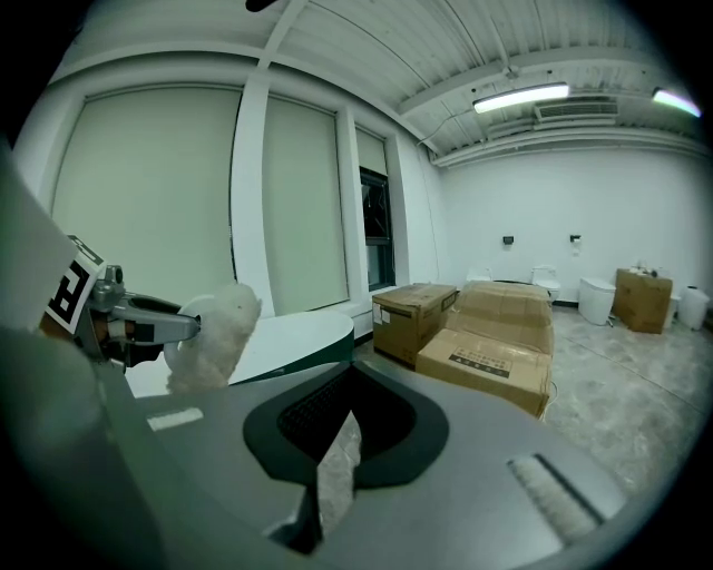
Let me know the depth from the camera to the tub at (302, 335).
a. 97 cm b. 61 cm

a.

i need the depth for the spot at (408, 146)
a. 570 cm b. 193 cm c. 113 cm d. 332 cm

b.

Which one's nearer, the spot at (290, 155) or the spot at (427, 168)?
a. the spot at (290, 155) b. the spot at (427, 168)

a.

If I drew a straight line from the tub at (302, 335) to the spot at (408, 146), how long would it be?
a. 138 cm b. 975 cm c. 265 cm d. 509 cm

c.

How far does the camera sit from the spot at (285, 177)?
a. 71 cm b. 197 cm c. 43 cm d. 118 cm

d.

